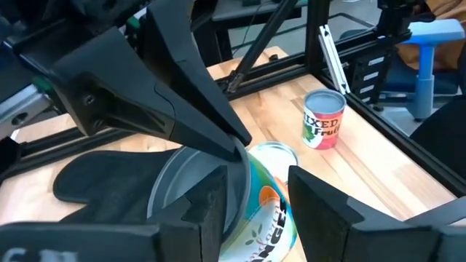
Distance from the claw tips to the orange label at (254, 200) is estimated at 0.6 inches.
